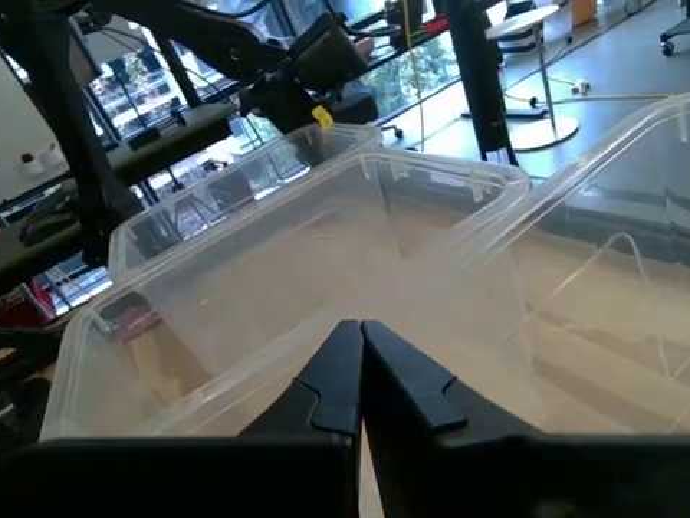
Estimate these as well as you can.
- the spot at (72,413) depth (from camera): 206 mm
- the spot at (660,334) to the spot at (72,413) straight line: 344 mm
- the spot at (40,180) depth (from camera): 2571 mm
- point-to-point distance the spot at (40,180)–the spot at (546,229): 2904 mm
- depth to the spot at (546,229): 450 mm
- distance camera to the spot at (23,435): 442 mm
- farther one between the spot at (664,49) and the spot at (247,393): The spot at (664,49)
